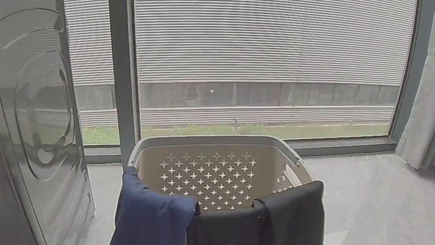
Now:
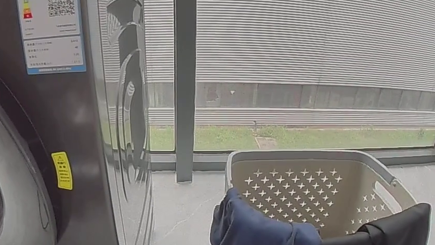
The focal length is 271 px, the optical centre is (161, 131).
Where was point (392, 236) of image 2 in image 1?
[276, 211]
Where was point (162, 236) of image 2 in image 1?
[102, 221]
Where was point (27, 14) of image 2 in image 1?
out of view
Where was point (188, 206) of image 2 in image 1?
hidden
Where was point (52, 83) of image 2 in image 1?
out of view
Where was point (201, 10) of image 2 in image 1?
[140, 12]
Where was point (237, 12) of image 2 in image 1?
[173, 12]
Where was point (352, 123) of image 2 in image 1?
[296, 114]
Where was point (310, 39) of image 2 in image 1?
[246, 35]
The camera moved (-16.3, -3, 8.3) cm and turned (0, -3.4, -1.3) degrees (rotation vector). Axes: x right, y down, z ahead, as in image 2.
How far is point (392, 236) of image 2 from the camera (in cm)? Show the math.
Same point in image 1: (276, 211)
Lens distortion: too large to triangulate
Depth ≈ 35.1 cm
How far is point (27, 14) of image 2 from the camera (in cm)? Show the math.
Same point in image 1: out of view, so can't triangulate
Depth ≈ 23.9 cm
